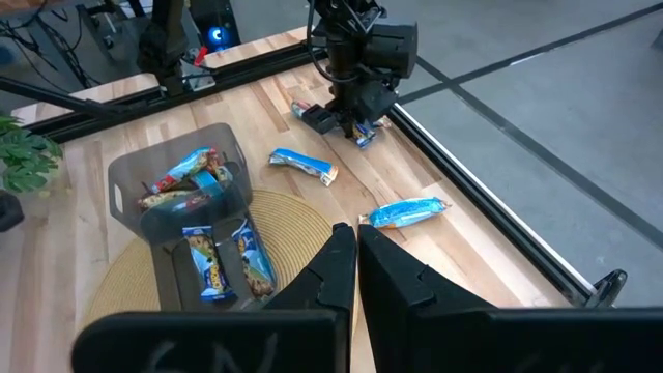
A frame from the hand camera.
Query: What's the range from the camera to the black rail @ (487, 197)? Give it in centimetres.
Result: Looks like 52.0 centimetres.
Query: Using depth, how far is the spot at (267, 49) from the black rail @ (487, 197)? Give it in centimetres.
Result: It comes to 64.2 centimetres.
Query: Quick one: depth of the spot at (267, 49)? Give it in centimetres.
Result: 86.2 centimetres or so.
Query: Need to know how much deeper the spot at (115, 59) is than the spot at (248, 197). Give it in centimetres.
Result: Approximately 181.4 centimetres.
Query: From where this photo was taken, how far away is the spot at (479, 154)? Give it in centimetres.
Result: I'd say 174.2 centimetres.
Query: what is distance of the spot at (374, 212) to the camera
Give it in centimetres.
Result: The spot at (374, 212) sits about 50.2 centimetres away.
